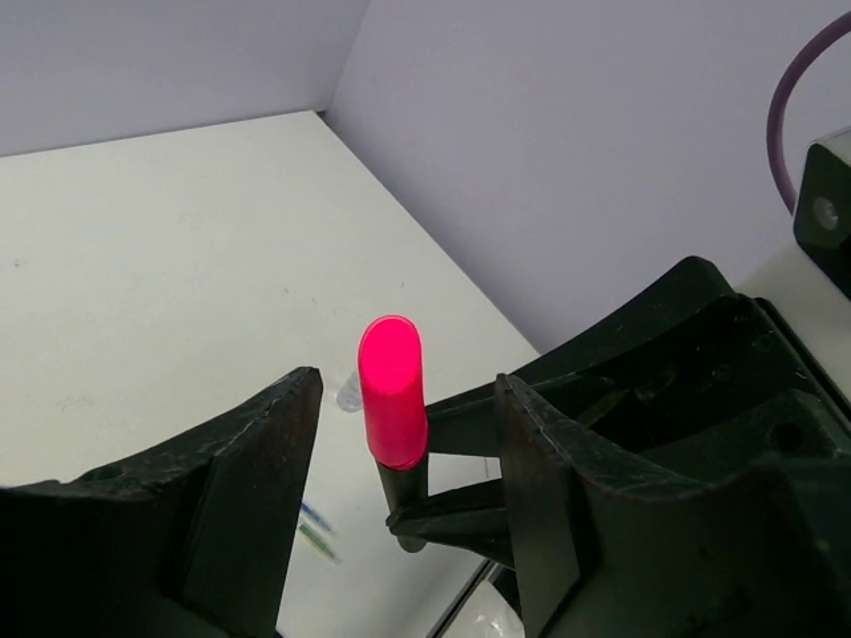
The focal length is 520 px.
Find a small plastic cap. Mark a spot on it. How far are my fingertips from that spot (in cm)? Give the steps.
Where the fingertips would meet: pixel (404, 382), depth ≈ 14.9 cm
Small plastic cap: pixel (391, 348), depth ≈ 12.7 cm
Forward = object depth − fingertip depth = 12.7 − 14.9 = -2.2 cm
Right of the fingertips ≈ -0.2 cm
Down from the fingertips ≈ -1.1 cm
Total distance = √(forward² + right² + down²) = √((-2.2)² + (-0.2)² + (-1.1)²) = 2.5 cm
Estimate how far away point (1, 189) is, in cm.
56.6
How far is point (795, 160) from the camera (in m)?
0.561
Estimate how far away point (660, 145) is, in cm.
63.9
